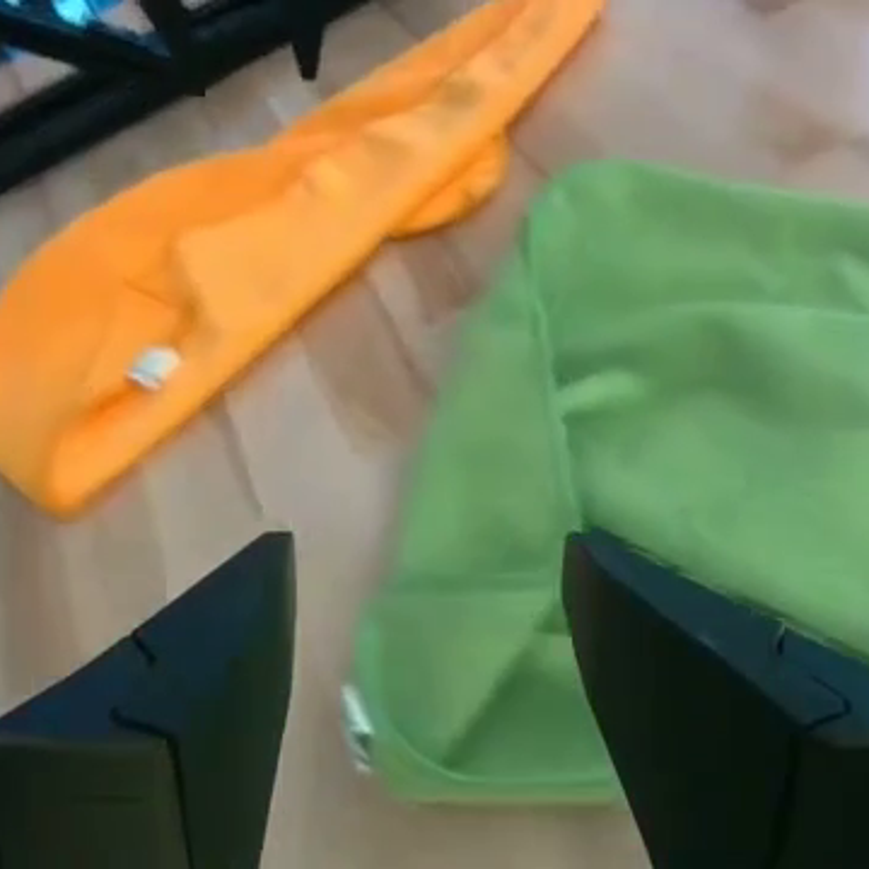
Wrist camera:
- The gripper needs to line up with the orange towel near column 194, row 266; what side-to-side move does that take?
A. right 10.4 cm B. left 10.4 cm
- B
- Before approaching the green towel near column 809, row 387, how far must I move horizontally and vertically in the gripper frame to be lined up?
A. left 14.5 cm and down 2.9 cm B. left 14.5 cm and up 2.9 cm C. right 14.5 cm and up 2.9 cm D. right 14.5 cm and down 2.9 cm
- D
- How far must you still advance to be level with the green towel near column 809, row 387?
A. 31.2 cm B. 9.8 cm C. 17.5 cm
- C
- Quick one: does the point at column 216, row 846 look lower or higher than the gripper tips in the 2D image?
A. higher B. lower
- B
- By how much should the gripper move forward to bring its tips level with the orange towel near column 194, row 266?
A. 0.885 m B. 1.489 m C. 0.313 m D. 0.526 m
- C
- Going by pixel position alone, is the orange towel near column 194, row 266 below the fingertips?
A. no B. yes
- A
